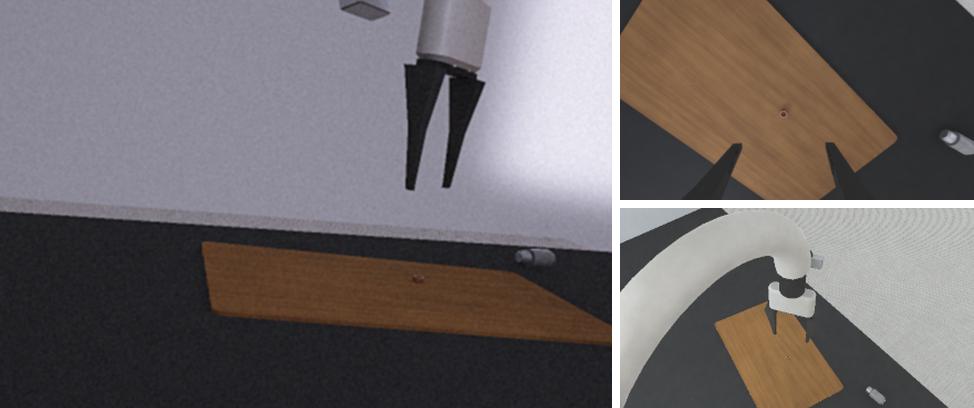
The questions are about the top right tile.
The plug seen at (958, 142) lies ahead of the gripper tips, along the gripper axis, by 6.6 cm.
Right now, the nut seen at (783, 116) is 8.2 cm from the gripper tips.
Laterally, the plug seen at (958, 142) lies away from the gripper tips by 21.4 cm right.
